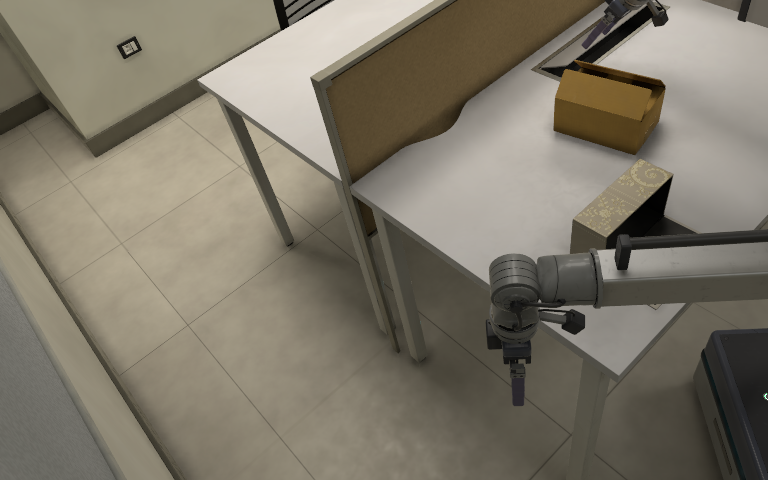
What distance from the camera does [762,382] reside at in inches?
56.70

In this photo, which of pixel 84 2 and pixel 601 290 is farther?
pixel 84 2

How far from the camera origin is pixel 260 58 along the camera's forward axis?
1860mm

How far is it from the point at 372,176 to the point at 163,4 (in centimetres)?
198.5

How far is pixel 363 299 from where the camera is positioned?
2.130m

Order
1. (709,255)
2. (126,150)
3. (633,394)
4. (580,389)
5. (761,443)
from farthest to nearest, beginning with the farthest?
(126,150) → (633,394) → (761,443) → (580,389) → (709,255)

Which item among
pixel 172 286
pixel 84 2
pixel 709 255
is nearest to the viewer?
pixel 709 255

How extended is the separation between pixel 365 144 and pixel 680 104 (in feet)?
2.398

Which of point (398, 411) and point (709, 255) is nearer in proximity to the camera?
point (709, 255)

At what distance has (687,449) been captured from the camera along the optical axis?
1.618m

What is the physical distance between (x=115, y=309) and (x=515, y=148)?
166.3cm

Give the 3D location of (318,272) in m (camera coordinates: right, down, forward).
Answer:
(-0.242, 0.120, 2.247)

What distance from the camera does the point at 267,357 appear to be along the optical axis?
2.038 metres

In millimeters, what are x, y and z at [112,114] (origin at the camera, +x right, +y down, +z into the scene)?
(-1311, -606, 2939)

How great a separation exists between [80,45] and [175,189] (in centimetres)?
75.8

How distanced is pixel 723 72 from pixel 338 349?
1.347 metres

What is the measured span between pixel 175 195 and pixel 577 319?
222.1 cm

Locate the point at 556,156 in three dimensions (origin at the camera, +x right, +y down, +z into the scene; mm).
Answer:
(385, -186, 1357)

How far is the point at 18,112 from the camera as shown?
3273 mm

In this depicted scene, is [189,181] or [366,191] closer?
[366,191]

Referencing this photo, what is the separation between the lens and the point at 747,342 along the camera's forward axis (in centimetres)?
151.2

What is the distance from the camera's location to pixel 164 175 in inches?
109.96

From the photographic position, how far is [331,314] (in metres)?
2.111
